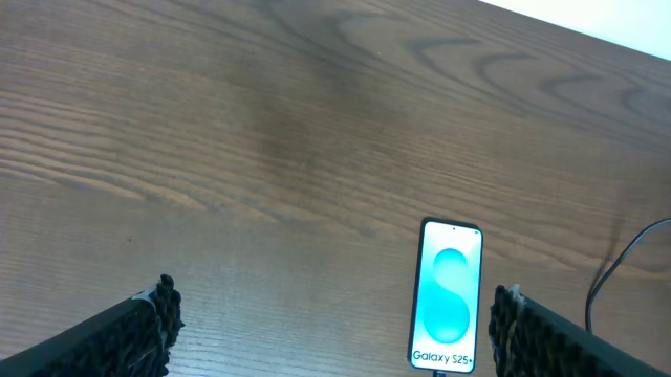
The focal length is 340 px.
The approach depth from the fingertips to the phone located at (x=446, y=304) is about 211 mm.
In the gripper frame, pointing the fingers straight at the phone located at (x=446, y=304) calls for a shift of 119 mm right and 208 mm down.
